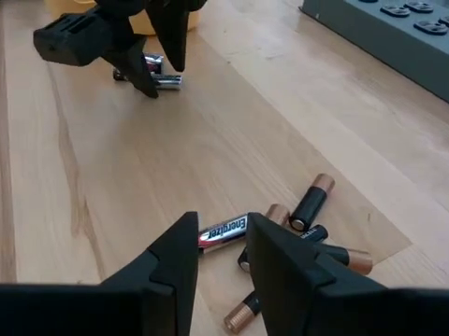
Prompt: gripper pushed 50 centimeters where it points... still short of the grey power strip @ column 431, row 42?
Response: nope

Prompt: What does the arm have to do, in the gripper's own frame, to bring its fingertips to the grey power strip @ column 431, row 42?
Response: 23.3 centimeters right; 7.0 centimeters up; 24.2 centimeters forward

